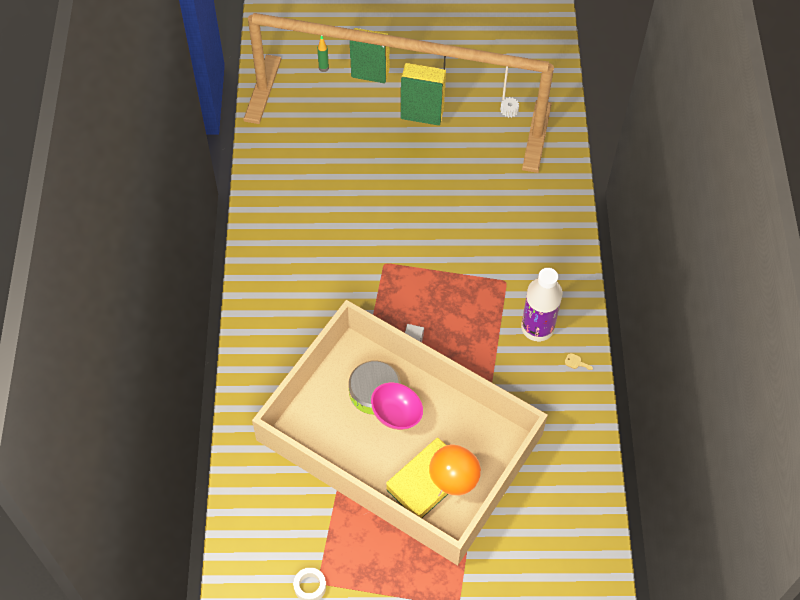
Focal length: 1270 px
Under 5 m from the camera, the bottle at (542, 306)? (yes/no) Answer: Yes
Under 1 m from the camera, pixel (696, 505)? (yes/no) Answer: No
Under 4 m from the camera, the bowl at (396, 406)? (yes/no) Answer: Yes
